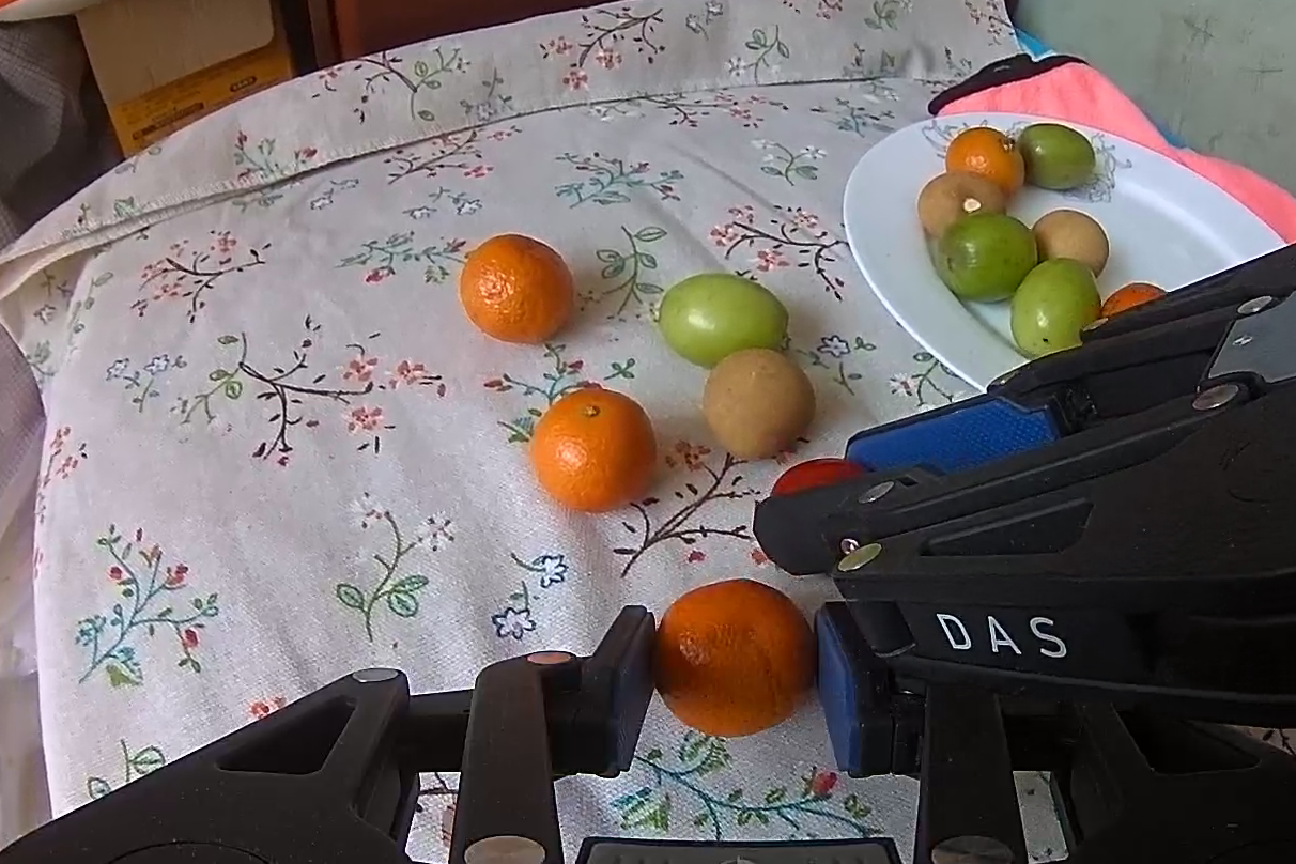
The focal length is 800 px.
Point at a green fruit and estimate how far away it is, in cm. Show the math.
Location: (713, 317)
Edge pixels: (661, 333), (777, 300)
Span in pixels = √((777 - 661)² + (333 - 300)²) = 121 px
Physical span ≈ 3.4 cm
Distance = focal length × physical span / span in pixels = 800 × 3.4 / 121 = 22.5 cm
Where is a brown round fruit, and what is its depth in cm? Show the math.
Location: (760, 403)
Edge pixels: (717, 364), (794, 441)
Span in pixels = √((794 - 717)² + (441 - 364)²) = 109 px
Physical span ≈ 2.8 cm
Distance = focal length × physical span / span in pixels = 800 × 2.8 / 109 = 20.6 cm
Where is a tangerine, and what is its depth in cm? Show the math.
Location: (737, 654)
Edge pixels: (735, 580), (735, 736)
Span in pixels = 736 - 580 = 156 px
Physical span ≈ 2.9 cm
Distance = focal length × physical span / span in pixels = 800 × 2.9 / 156 = 14.9 cm
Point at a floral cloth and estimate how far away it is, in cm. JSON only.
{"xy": [286, 491], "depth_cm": 18.7}
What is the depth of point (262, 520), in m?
0.18
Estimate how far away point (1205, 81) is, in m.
0.40
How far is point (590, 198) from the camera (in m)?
0.28
